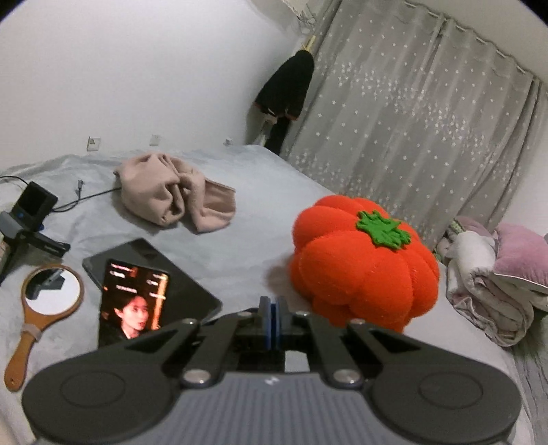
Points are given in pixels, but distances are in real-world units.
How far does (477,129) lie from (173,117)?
2652mm

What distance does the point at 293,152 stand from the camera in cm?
256.6

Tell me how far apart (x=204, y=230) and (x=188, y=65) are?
147.4 centimetres

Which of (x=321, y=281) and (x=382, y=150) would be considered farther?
(x=382, y=150)

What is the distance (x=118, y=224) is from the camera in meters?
0.546

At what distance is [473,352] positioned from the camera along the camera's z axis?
0.671 meters

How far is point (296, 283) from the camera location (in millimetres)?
615

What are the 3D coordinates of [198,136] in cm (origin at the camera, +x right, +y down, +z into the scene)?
(-62.7, -90.8, 200.0)

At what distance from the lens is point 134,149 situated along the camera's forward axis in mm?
1542

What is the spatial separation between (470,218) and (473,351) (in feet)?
6.014

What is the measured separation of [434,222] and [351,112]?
132.4cm

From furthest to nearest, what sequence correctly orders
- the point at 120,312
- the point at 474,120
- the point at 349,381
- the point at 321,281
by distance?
the point at 474,120, the point at 321,281, the point at 120,312, the point at 349,381

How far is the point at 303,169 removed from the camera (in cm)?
256.5

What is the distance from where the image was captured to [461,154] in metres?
1.789

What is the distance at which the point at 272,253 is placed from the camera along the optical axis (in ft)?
2.363

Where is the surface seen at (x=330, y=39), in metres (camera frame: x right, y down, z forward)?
(0.603, -2.087, 1.982)

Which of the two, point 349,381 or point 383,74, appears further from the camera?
point 383,74

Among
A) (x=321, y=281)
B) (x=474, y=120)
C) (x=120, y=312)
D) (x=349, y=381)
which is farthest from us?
(x=474, y=120)

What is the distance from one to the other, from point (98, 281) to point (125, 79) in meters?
1.399

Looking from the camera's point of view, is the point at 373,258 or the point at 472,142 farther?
the point at 472,142

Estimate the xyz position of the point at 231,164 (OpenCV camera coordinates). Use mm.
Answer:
(-208, -399, 1258)

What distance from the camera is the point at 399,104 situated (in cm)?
193.6

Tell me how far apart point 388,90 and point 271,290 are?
91.75 inches
